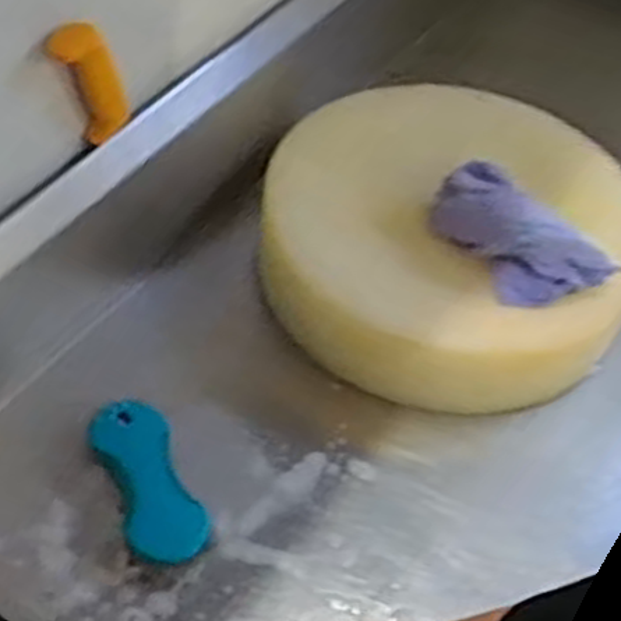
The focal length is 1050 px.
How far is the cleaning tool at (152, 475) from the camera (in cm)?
88.0
